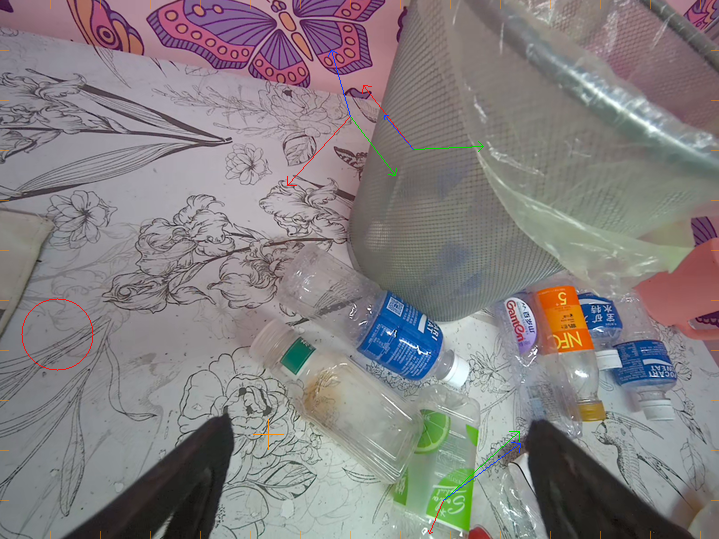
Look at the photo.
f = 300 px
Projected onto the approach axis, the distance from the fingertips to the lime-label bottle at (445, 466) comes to 9.3cm.
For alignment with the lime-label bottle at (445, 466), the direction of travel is right.
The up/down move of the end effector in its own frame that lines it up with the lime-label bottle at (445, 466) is 16.8cm down.
